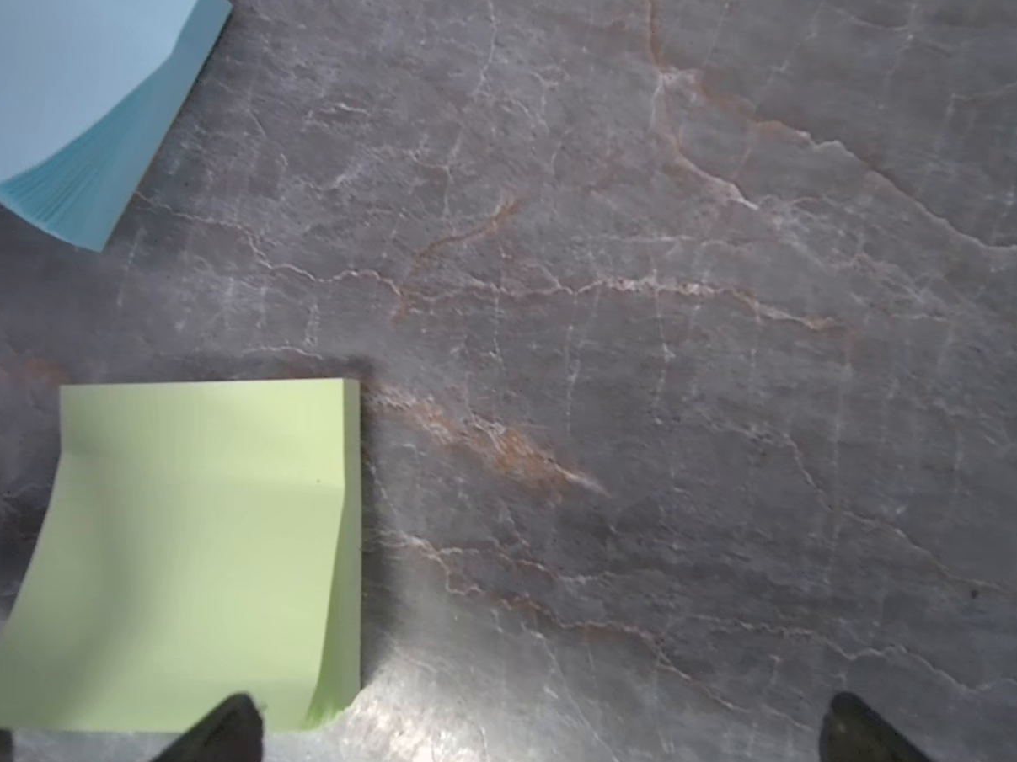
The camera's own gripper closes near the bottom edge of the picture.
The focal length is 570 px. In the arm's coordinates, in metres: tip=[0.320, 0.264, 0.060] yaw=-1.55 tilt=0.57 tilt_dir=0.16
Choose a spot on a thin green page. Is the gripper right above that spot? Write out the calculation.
Thin green page: pixel (190, 594)
Going straight down, the gripper lands at: (555, 648)
Offset right in the image: about -0.089 m
Offset up in the image: about 0.013 m
Image right, in the arm's axes = (cos(yaw), sin(yaw)) = (cos(-1.55), sin(-1.55)) = (0.021, -1.000)
Image up, in the arm's axes = (-sin(yaw), cos(yaw)) = (1.000, 0.021)
Move = offset right * image right + offset up * image up = -0.089 * (0.021, -1.000) + 0.013 * (1.000, 0.021) = (0.011, 0.089) m
New position = tip + move = (0.320, 0.264) + (0.011, 0.089) = (0.331, 0.353) m
Length of the move = sqrt(0.011^2 + 0.089^2) = 0.090 m
Lined up (within 0.02 m)? 0.090 >= 0.02, so no
